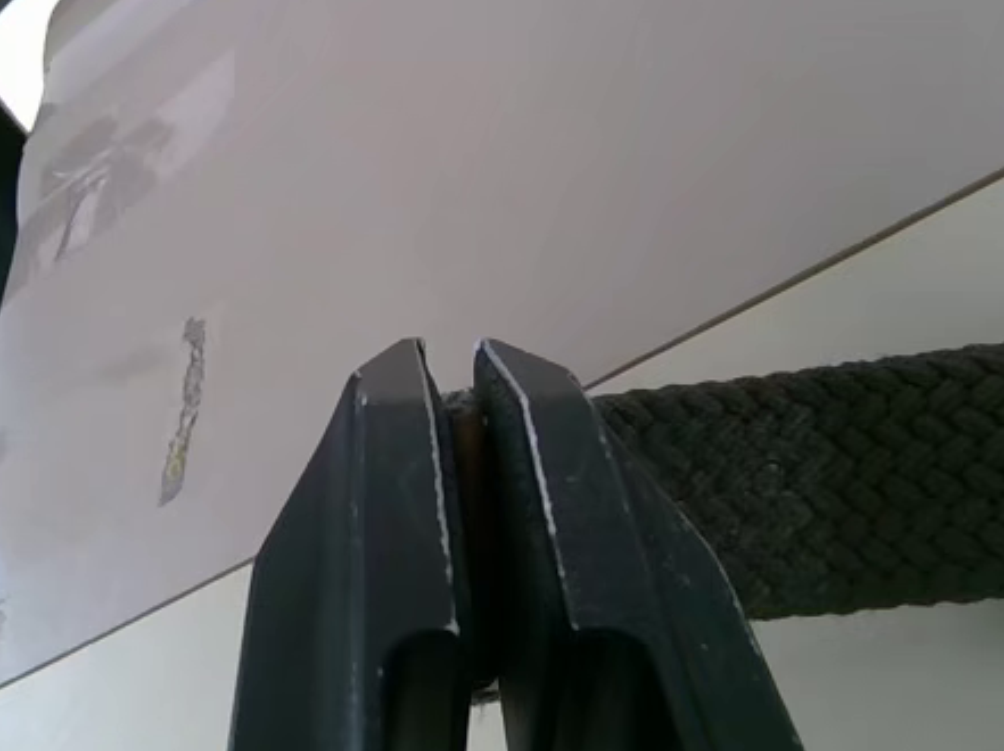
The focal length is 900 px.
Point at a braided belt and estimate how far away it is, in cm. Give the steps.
Position in the image: (882, 479)
Edges: (852, 362), (885, 608)
Span in the image = sqrt((885 - 852)**2 + (608 - 362)**2) = 248 px
Real span ~ 2.7 cm
Distance = focal length * real span / span in the image = 900 * 2.7 / 248 = 9.8 cm
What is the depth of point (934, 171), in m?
0.144
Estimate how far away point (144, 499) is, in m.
0.242
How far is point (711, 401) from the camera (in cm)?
10.3
